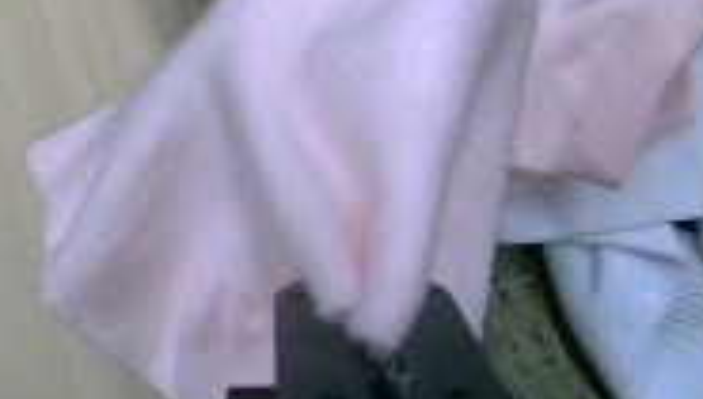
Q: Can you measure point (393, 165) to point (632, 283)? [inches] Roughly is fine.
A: approximately 7 inches
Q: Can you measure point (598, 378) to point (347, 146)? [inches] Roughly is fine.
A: approximately 8 inches
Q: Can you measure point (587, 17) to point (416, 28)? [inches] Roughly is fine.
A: approximately 6 inches
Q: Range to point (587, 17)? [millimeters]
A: approximately 241 millimeters
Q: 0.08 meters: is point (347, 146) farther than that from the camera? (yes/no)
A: yes
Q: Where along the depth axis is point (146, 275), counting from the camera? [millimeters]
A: approximately 131 millimeters
